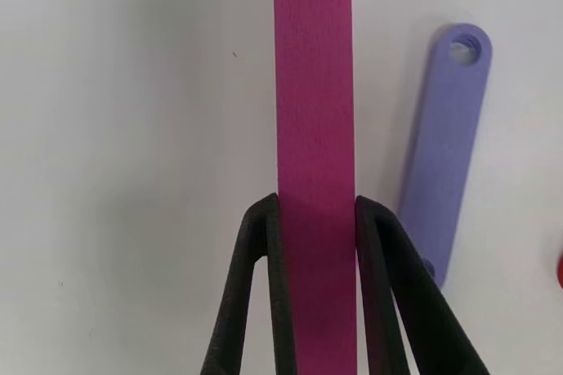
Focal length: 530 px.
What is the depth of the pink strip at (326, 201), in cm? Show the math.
Real size ≈ 1.7 cm
Edge pixels: (279, 202), (354, 201)
Size in the image = sqrt((354 - 279)^2 + (202 - 201)^2) = 75 px
Distance from the camera = focal length * real size / size in the image = 530 * 1.7 / 75 = 12.0 cm
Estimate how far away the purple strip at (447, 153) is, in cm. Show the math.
Real size ≈ 2.0 cm
Edge pixels: (409, 145), (470, 158)
Size in the image = sqrt((470 - 409)^2 + (158 - 145)^2) = 62 px
Distance from the camera = focal length * real size / size in the image = 530 * 2.0 / 62 = 17.1 cm
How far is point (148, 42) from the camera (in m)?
0.163
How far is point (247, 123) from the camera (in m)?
0.165
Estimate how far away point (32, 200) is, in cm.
16.0
